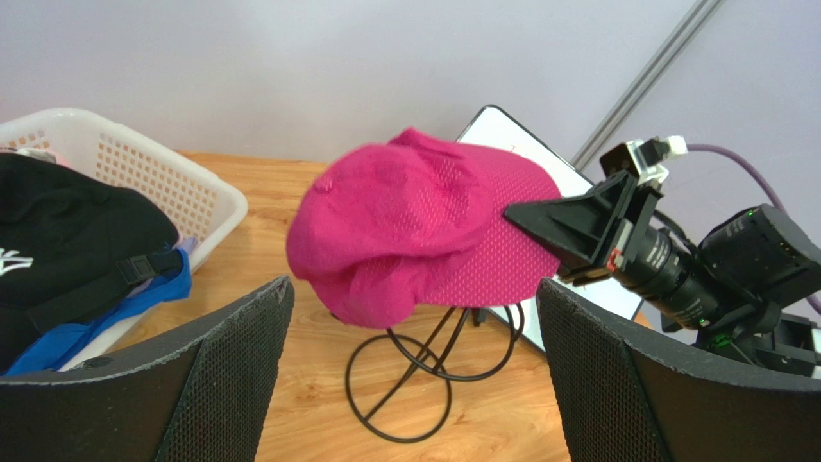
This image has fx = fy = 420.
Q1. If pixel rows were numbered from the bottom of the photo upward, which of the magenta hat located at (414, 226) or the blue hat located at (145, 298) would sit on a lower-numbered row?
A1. the blue hat

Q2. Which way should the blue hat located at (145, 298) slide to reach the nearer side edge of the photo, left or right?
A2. left

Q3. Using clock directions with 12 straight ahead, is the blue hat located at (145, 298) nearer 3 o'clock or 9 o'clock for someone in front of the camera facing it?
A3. 3 o'clock

